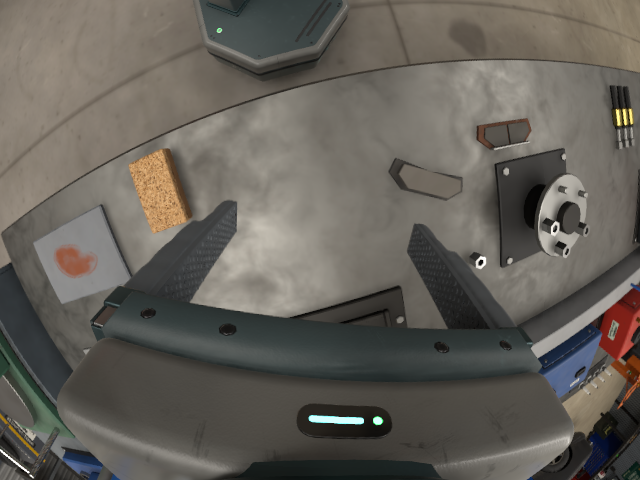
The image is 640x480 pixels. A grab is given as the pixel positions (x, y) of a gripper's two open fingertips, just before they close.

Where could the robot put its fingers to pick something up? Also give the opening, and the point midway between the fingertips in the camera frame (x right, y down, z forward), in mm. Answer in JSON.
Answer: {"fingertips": [[503, 114], [509, 151]], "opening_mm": 64, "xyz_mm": [317, -181, 398]}

